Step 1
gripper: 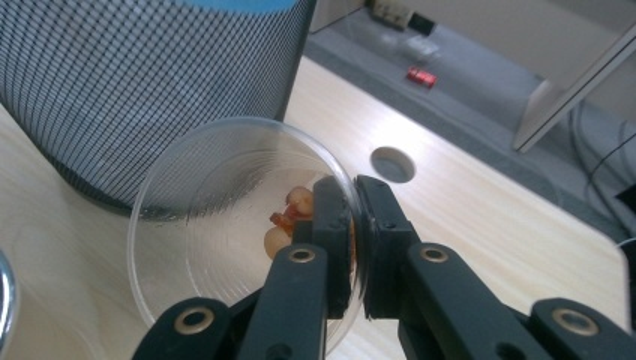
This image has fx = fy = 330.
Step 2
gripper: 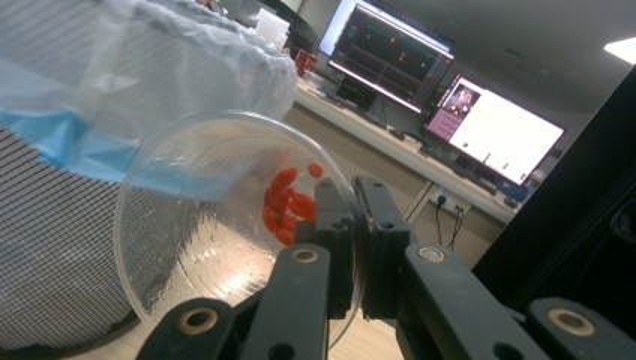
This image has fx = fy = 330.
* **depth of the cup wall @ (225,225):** 6 inches
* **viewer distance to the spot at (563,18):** 112 inches
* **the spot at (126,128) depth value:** 6 inches
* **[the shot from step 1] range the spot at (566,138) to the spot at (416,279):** 78 inches
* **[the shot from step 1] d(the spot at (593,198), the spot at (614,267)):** 55 inches
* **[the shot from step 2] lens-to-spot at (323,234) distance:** 3 inches
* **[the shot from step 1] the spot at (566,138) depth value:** 64 inches
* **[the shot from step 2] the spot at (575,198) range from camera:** 42 inches
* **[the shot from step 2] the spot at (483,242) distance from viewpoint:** 59 inches
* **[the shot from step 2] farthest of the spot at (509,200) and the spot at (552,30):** the spot at (552,30)
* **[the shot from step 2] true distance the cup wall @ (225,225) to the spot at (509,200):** 66 inches
